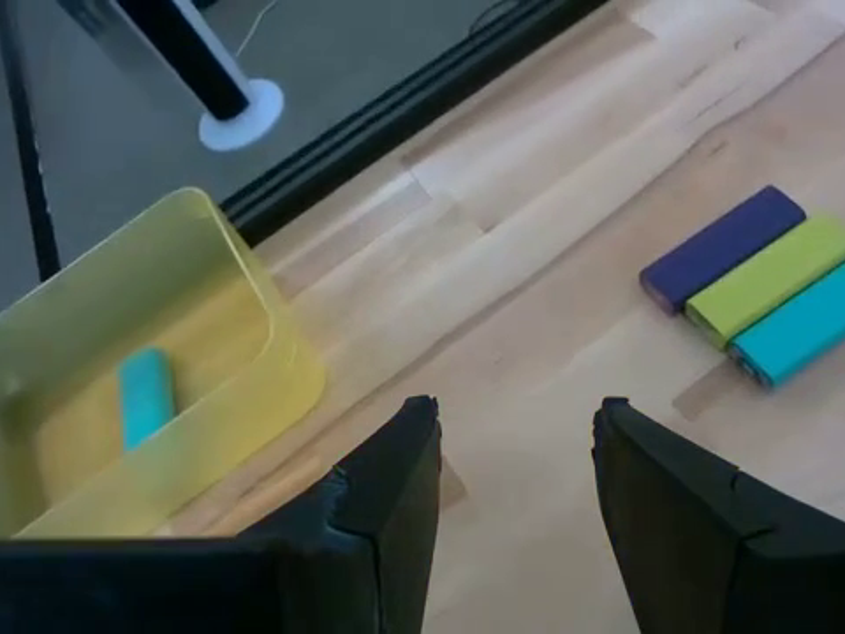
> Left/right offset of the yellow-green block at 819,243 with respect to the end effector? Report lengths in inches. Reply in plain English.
The lateral shift required before the jaws line up with the yellow-green block at 819,243 is 5.7 in right.
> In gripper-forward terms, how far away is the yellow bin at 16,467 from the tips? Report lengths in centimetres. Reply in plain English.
The gripper's remaining advance to be level with the yellow bin at 16,467 is 17.1 cm.
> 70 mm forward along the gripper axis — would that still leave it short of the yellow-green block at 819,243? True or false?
True
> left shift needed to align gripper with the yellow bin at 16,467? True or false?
True
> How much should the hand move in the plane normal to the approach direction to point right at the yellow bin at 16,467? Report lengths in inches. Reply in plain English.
To center the yellow bin at 16,467 on the tool axis, the gripper moves 10.3 in left and 5.1 in down.
